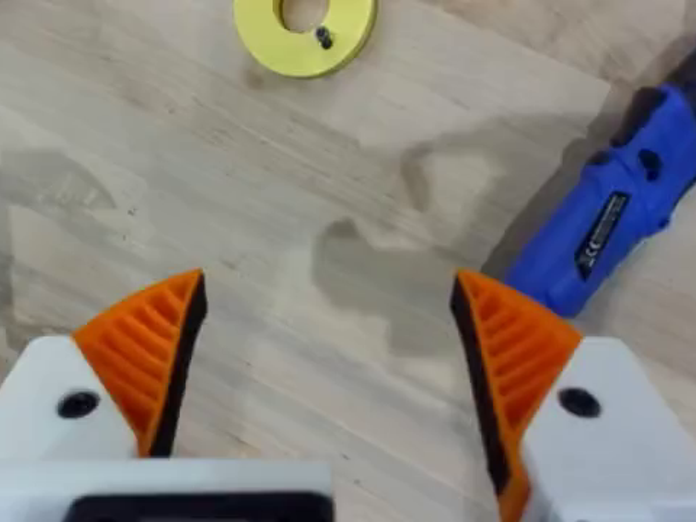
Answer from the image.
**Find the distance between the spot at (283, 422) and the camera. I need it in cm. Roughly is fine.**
about 40 centimeters

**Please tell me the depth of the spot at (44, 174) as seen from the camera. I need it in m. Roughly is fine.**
about 0.39 meters

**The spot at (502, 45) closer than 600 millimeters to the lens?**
yes

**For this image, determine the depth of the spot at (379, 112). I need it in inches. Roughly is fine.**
about 14 inches

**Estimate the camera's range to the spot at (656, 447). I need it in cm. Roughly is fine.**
about 12 centimeters

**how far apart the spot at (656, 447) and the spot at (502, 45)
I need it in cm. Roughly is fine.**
about 27 centimeters

